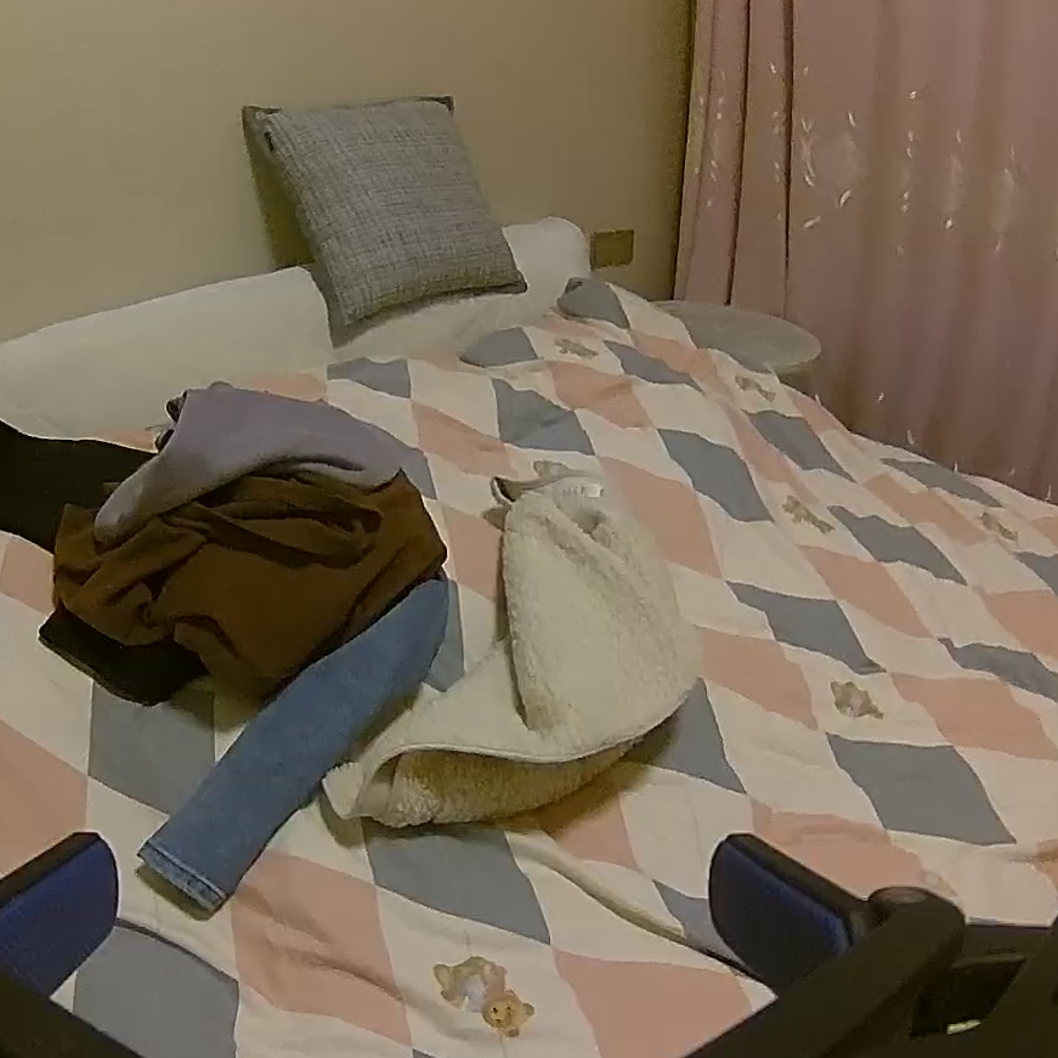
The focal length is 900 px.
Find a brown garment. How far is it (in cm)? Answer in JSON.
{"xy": [260, 573], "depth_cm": 74.2}
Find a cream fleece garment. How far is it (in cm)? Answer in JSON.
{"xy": [590, 666], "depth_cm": 75.0}
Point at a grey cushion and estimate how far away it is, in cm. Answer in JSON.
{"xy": [395, 216], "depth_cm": 137.0}
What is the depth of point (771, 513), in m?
1.103
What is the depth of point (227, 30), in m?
1.207
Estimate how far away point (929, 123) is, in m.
1.497
